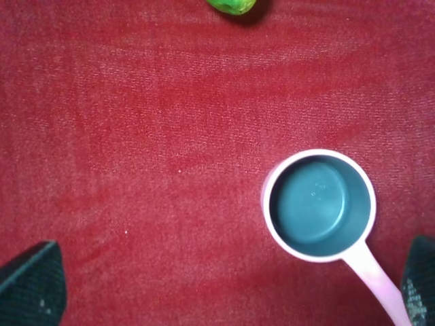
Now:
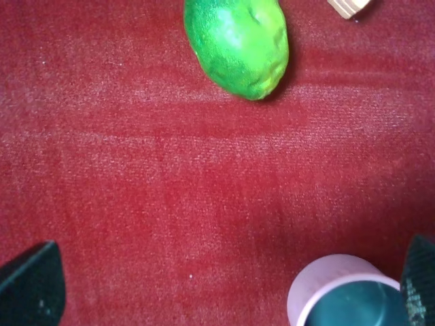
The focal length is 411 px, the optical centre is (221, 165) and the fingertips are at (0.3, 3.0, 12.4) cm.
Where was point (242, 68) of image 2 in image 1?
out of view
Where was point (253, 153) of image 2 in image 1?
[235, 68]
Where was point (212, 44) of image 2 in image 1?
out of view
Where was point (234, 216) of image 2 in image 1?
[218, 121]
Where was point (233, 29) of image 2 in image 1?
out of view
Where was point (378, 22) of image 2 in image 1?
out of view
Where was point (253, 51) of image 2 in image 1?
out of view
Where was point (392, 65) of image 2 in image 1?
[350, 1]
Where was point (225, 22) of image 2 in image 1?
out of view
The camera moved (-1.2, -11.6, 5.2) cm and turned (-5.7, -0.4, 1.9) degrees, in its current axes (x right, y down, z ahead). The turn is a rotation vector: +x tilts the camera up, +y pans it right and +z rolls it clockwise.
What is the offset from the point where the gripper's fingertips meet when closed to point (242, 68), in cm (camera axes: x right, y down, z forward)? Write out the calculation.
In image 1: out of view, so can't triangulate
Depth ≈ 25.3 cm
Right of the camera = (x - centre x) × depth / focal length = (242 - 221) × 25.3 / 411 = 1.3 cm
Down from the camera = (y - centre y) × depth / focal length = (68 - 165) × 25.3 / 411 = -6.0 cm
Offset = (right, down, depth) - fingertips = (1.3, -6.0, 25.3) - (0.3, 3.0, 12.4) = (1.0, -9.0, 12.9) cm
Would the fingertips close on that exact spot? no
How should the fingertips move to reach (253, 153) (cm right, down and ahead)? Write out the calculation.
In image 1: (235, 68)
Lens distortion: small
With the camera's turn undone = (235, 68) rotated by (5.7, 0.4, -1.9) degrees = (234, 23)
Disparity in y = 23 - 153 = -130 px
Pixels from centre = 23 - 165 = -142 px
Depth = (focal length × move down - pixels from centre × move ahead) / disparity = (411 × (-11.6) - (-142) × 5.2) / (-130) = (-4767.6 - (-738.4)) / (-130) = -4029.2 / (-130) = 31.0 cm
Right of the camera = (x - centre x) × depth / focal length = (253 - 221) × 31.0 / 411 = 2.4 cm
Down from the camera = (y - centre y) × depth / focal length = (153 - 165) × 31.0 / 411 = -0.9 cm
Offset = (right, down, depth) - fingertips = (2.4, -0.9, 31.0) - (0.3, 3.0, 12.4) = (2.1, -3.9, 18.6) cm
Would the fingertips close on that exact spot? no
